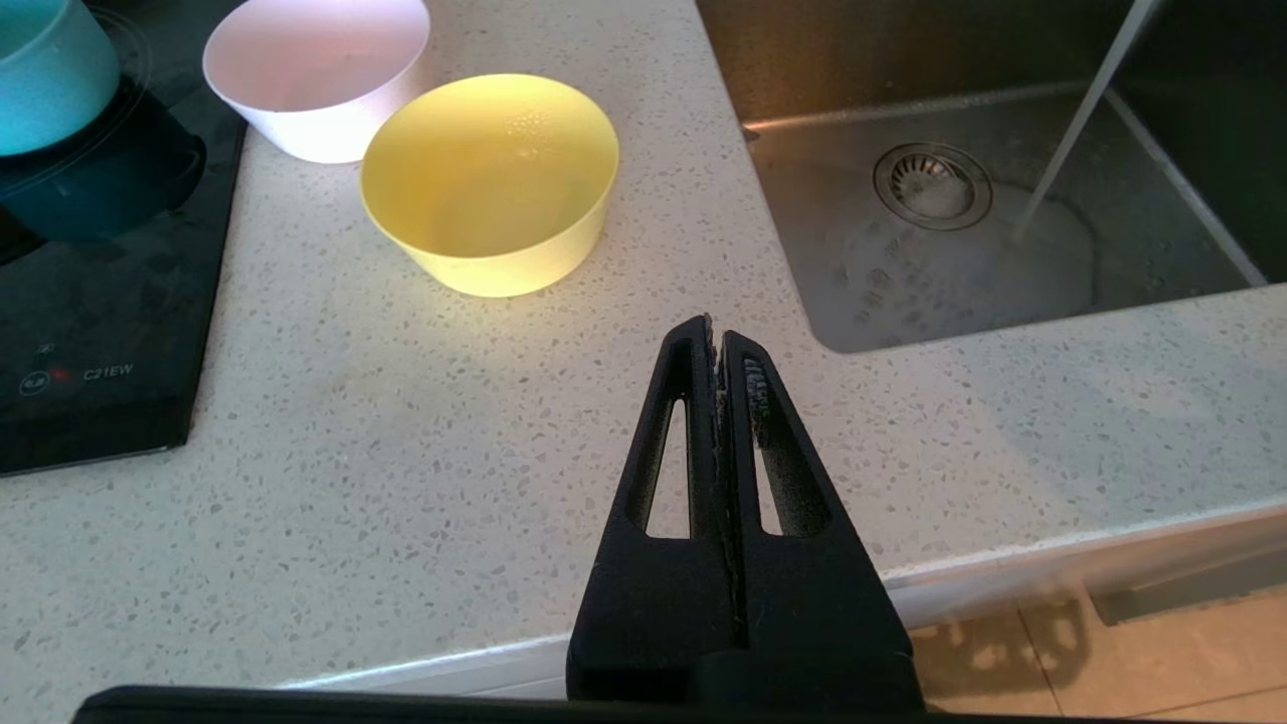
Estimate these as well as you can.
The drain, as compared with the yellow bowl at (x=489, y=167), is found further to the right in the image.
Pushing the drain to the yellow bowl at (x=489, y=167) moves it, in depth from the camera, closer
